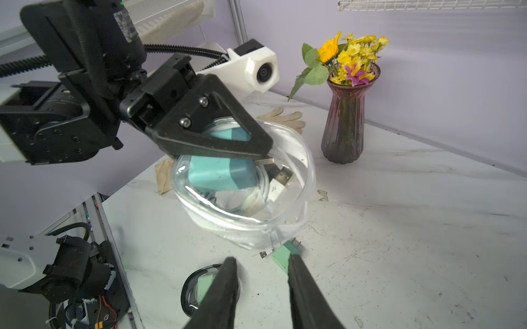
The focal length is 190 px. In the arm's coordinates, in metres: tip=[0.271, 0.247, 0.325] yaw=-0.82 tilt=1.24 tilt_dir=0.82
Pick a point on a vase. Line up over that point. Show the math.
Vase: pixel (343, 137)
Spot straight below the gripper: (295, 325)
Offset right in the image ~ 0.157 m
Offset up in the image ~ 0.315 m
Image right, in the arm's axes = (cos(yaw), sin(yaw)) = (cos(-0.82), sin(-0.82)) = (0.682, -0.731)
Image up, in the arm's axes = (-sin(yaw), cos(yaw)) = (0.731, 0.682)
Move = offset right * image right + offset up * image up = 0.157 * (0.682, -0.731) + 0.315 * (0.731, 0.682) = (0.337, 0.100) m
Goal = tip + move = (0.271, 0.247) + (0.337, 0.100) = (0.608, 0.347) m
Distance to move = sqrt(0.337**2 + 0.100**2) = 0.352 m
Lined up to begin with (within 0.02 m)? 0.352 >= 0.02, so no
